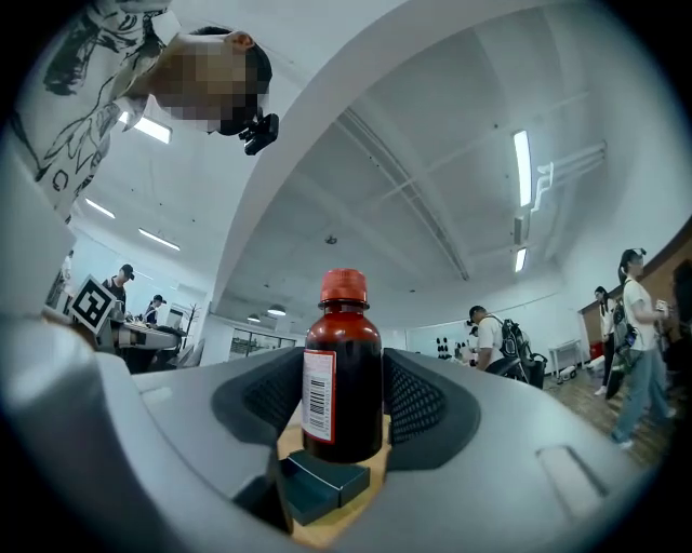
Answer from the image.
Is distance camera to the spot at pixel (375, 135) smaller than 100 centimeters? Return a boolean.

False

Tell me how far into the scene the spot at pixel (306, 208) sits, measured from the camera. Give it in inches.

113.1

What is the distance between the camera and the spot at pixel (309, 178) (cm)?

232.2

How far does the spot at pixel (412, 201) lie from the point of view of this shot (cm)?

243.8

